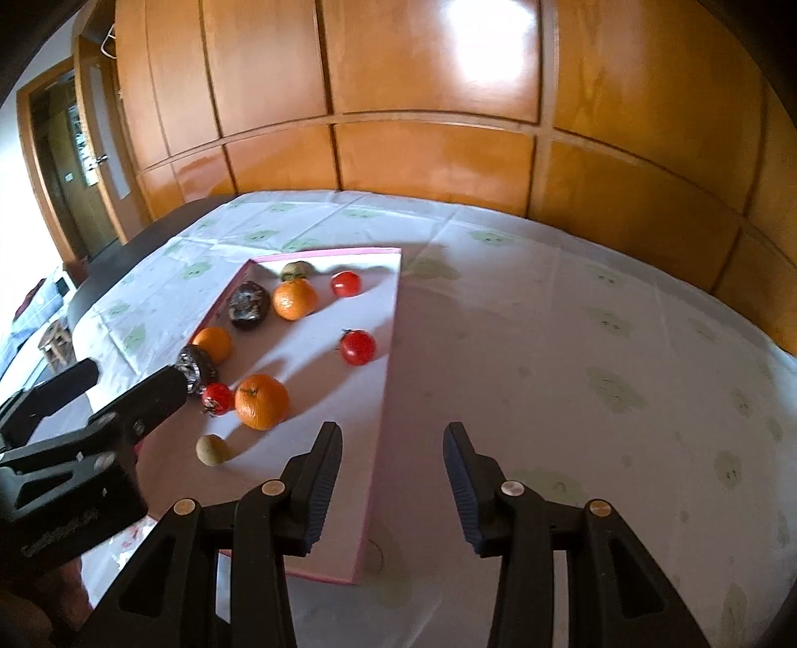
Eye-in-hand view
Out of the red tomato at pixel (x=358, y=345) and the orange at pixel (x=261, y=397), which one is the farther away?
The red tomato
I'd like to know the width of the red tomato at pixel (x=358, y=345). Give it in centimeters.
Approx. 2.9cm
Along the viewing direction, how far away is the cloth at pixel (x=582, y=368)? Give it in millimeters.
Approx. 242mm
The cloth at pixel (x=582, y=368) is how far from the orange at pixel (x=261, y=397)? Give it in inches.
Approx. 10.5in
